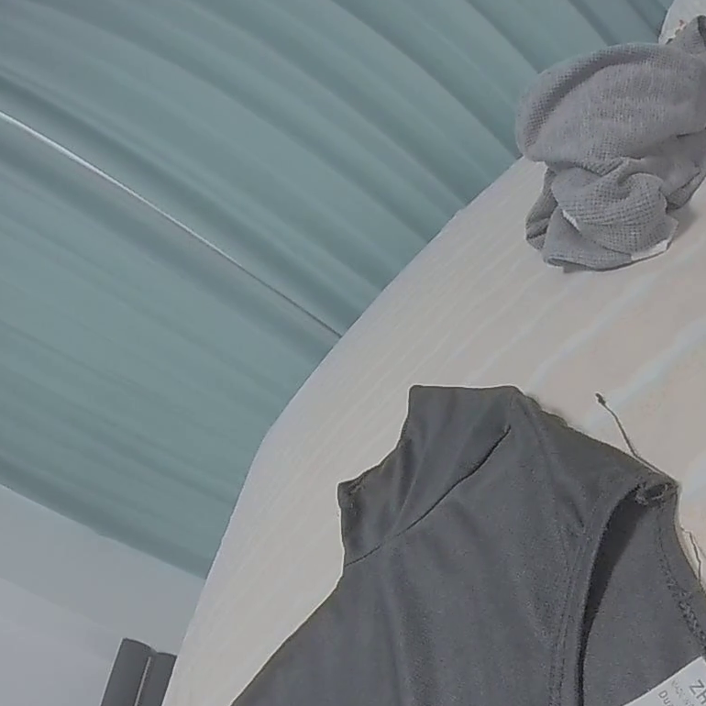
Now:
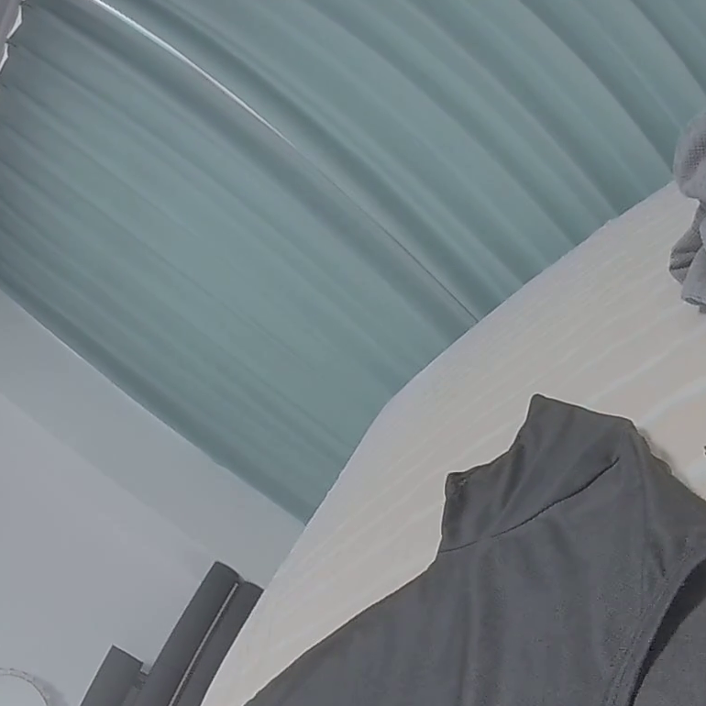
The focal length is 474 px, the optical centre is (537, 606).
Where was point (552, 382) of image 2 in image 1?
[428, 372]
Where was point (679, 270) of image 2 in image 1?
[537, 238]
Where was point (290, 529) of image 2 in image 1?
[191, 587]
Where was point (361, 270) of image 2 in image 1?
[215, 304]
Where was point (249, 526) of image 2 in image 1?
[150, 594]
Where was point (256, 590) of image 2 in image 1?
[169, 658]
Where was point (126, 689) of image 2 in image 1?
out of view
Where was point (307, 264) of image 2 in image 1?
[159, 309]
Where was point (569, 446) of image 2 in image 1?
[458, 428]
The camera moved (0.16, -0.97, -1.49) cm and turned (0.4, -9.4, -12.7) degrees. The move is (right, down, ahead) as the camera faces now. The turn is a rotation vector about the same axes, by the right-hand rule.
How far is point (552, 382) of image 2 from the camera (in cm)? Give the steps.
Same point in image 1: (428, 372)
Lens distortion: too large to triangulate
Estimated depth: about 46.0 cm
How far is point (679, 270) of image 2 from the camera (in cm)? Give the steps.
Same point in image 1: (537, 238)
Lens distortion: too large to triangulate
Estimated depth: about 38.5 cm
